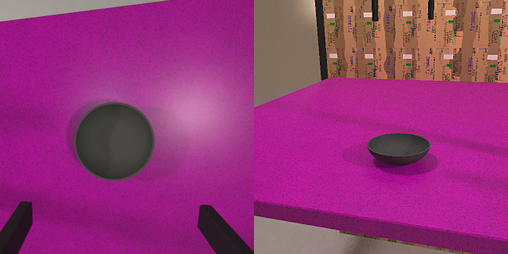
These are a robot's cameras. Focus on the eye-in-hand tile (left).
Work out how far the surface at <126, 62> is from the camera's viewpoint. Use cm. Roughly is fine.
37 centimetres, roughly.

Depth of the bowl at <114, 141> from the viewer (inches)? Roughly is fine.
Roughly 15 inches.

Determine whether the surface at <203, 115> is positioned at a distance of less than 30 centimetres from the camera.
No.

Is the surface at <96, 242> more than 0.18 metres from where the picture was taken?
Yes.

